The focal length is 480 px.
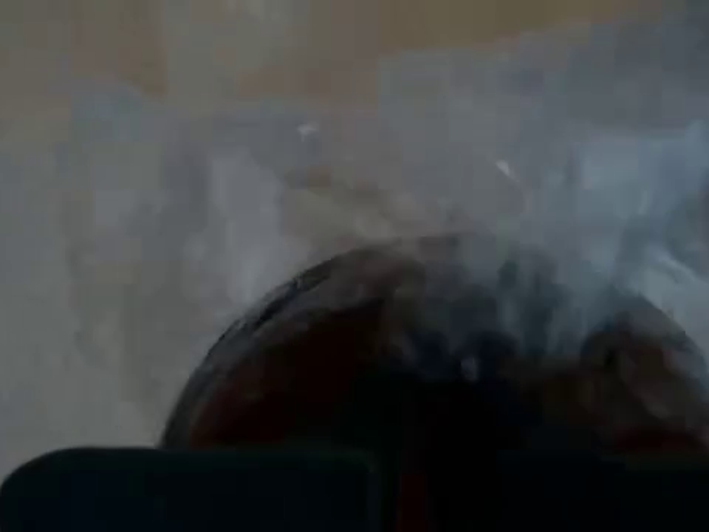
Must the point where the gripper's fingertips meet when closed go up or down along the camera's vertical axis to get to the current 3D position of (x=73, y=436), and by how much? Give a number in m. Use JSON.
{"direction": "down", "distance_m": 0.040}

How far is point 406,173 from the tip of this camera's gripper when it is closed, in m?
0.092

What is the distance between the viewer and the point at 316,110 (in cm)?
18.4

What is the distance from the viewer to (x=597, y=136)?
0.183m

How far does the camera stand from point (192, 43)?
0.607ft

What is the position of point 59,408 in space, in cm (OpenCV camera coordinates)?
(-10.2, 4.9, 16.4)

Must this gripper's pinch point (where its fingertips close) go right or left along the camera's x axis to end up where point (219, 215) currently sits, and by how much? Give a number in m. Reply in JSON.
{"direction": "left", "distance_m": 0.061}

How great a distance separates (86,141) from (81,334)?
7.1 centimetres

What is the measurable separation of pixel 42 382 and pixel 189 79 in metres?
0.122

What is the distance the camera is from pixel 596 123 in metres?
0.183

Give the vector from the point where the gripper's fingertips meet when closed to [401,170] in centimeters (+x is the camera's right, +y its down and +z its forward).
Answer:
(0.7, -5.5, 7.4)

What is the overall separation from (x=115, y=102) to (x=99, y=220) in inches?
1.80

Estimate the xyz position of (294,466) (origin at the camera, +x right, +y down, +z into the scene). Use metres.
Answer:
(-0.004, 0.014, 0.033)

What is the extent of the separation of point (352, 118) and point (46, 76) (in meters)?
0.117

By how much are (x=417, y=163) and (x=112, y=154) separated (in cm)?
11.4

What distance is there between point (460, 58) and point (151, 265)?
0.468 ft

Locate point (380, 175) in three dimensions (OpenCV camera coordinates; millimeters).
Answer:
(10, -34, 182)

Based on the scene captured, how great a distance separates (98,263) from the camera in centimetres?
17.2

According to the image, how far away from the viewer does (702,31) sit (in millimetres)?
193

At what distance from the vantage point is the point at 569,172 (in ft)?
0.597

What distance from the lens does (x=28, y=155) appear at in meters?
0.176

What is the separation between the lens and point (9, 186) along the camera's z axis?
0.174 meters
